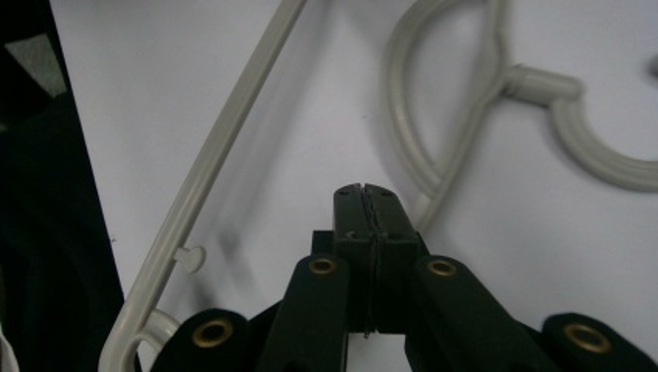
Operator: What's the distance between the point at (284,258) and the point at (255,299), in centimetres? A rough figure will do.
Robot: I get 2 centimetres.
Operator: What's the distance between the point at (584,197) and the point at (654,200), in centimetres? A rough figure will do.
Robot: I get 2 centimetres.
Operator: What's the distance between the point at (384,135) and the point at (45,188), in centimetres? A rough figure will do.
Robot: I get 25 centimetres.
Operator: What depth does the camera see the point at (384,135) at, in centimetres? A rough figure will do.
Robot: Roughly 15 centimetres from the viewpoint.
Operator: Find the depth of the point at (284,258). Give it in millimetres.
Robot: Looks like 139 millimetres.
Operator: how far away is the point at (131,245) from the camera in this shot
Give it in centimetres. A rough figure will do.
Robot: Somewhere near 15 centimetres.
